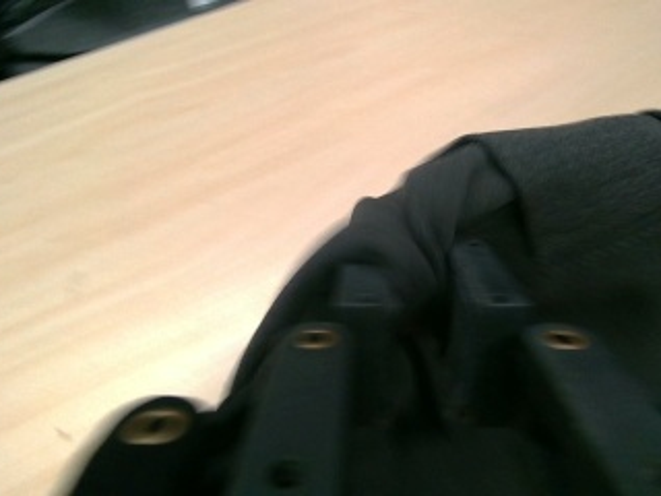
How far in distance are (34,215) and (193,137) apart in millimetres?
110

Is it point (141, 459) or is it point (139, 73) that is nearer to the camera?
point (141, 459)

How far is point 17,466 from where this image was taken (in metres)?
0.22

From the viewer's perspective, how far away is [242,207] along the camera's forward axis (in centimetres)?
28.3

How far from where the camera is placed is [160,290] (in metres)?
0.26

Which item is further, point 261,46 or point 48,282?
point 261,46

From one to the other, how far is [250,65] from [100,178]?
14.3cm

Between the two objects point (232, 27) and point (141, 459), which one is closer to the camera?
point (141, 459)

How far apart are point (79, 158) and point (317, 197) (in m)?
0.17

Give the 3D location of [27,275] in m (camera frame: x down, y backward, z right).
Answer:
(0.016, -0.275, -0.174)

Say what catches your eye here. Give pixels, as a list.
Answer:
- cloth [637,207]

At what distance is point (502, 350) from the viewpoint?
0.08 m

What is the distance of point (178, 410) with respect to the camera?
65 mm

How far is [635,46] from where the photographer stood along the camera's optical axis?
324mm

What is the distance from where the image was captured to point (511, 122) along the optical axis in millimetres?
296

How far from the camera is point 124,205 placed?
0.30 m

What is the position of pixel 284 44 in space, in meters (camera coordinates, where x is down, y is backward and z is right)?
(-0.167, -0.373, -0.037)

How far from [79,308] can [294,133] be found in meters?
0.17
